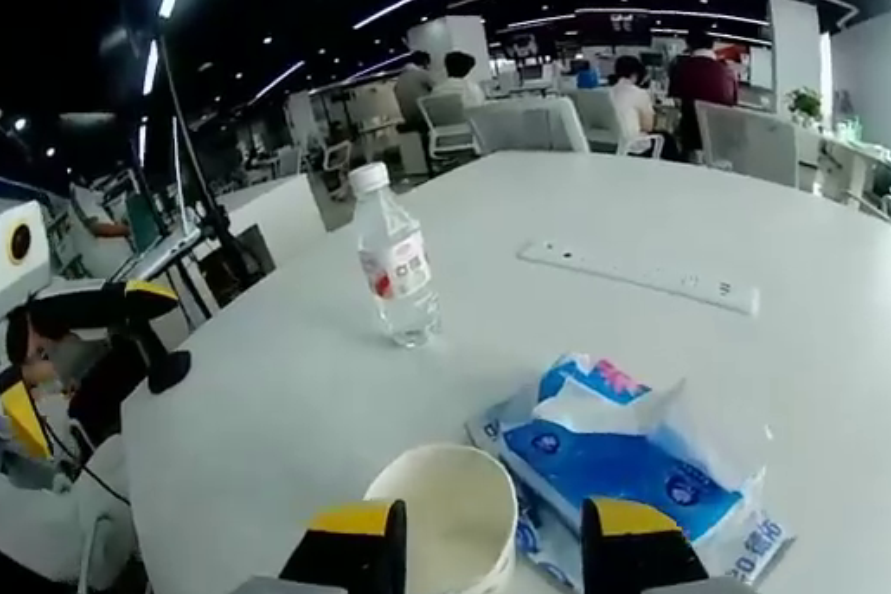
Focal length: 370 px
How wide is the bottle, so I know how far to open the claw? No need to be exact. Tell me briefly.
Maybe 6 cm.
